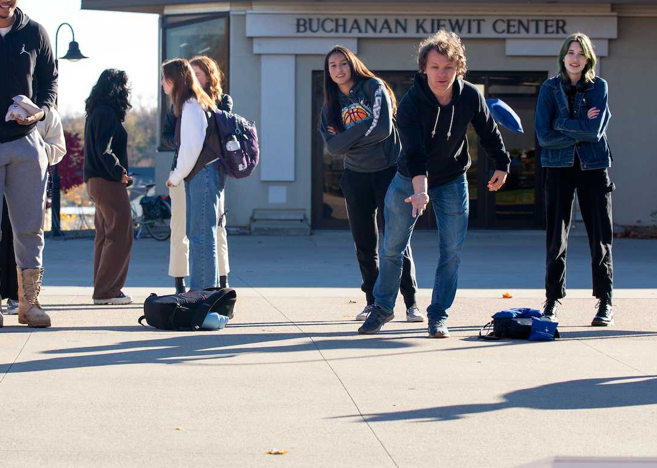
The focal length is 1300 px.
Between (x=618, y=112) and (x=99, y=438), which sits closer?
(x=99, y=438)

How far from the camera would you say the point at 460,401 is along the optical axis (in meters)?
6.14

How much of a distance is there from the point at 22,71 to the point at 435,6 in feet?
48.9

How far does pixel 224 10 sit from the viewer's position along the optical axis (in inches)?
903

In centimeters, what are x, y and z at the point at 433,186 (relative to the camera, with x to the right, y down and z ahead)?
(67, -30, 834)

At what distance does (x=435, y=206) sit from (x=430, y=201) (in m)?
0.47

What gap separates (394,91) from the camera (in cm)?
2337

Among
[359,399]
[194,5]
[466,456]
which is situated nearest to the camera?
[466,456]

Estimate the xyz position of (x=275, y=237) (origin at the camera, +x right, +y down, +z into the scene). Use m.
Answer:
(-0.87, 0.07, 21.57)

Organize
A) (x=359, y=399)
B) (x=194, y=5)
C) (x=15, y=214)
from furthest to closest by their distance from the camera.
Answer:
(x=194, y=5)
(x=15, y=214)
(x=359, y=399)

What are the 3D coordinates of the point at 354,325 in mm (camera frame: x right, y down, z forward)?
(186, 647, 9203)

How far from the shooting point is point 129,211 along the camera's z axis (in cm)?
1027

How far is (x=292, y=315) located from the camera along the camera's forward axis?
32.2ft

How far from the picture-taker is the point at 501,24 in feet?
74.4

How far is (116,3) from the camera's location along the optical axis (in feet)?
75.2

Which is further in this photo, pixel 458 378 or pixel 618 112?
pixel 618 112

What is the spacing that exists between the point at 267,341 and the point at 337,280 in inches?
193

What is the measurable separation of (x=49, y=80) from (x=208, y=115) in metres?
1.17

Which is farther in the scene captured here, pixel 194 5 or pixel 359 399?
pixel 194 5

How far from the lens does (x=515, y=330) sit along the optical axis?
8.36m

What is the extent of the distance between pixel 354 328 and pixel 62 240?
41.1 feet

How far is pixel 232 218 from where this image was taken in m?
23.1

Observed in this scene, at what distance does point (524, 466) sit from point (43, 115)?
5573mm
